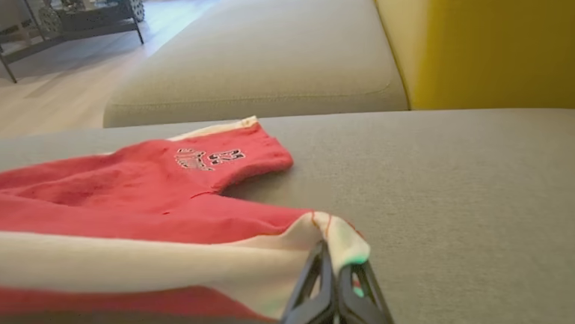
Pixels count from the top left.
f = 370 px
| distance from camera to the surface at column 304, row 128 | 44.1 cm |
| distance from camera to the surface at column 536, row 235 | 25.4 cm |
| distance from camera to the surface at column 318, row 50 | 77.0 cm |
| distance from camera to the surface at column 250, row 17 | 105.0 cm |
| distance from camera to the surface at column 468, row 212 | 28.1 cm |
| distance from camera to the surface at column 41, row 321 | 25.2 cm |
